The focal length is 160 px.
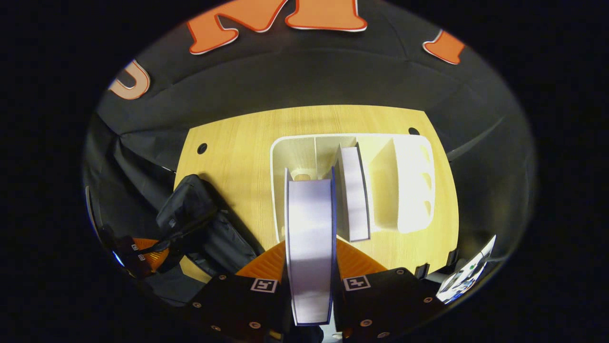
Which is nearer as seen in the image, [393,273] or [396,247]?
[393,273]

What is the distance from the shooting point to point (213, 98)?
0.36 m

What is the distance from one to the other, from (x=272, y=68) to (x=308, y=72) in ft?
0.31

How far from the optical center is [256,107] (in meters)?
0.48

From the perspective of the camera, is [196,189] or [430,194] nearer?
[430,194]

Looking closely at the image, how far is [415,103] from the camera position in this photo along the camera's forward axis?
0.41 meters

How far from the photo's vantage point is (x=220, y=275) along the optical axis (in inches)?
2.44

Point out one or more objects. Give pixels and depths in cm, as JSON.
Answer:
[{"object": "bookshelf", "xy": [409, 186], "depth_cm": 25.6}, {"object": "schoolbag", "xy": [200, 224], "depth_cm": 30.4}, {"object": "table", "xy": [238, 157], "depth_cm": 46.8}]

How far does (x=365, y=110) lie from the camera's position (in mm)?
493

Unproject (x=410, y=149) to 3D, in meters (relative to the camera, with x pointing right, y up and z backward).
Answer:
(0.222, 0.063, -0.264)

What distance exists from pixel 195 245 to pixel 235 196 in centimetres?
23.7

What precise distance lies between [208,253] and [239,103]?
56.5cm

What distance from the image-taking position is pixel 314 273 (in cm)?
9.3

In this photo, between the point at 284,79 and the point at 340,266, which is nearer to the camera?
the point at 340,266

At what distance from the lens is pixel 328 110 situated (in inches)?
19.68

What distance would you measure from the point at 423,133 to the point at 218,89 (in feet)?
2.44

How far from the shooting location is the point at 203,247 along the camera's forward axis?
0.35 meters

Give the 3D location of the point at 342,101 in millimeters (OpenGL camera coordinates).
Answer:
(131, 298, -473)
